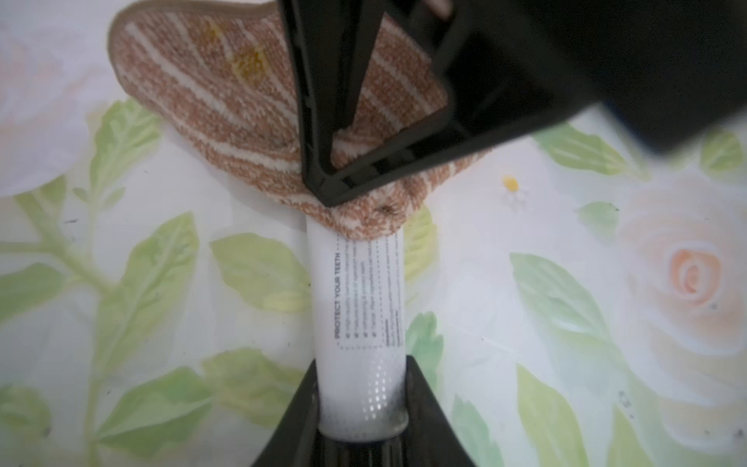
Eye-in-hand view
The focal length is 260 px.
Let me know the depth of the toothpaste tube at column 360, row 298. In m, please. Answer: approx. 0.090 m
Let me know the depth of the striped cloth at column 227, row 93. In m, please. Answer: approx. 0.100 m
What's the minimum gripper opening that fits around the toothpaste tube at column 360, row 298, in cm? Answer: approx. 3.1 cm
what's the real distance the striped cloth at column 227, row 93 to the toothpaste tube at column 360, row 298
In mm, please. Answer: approx. 88 mm
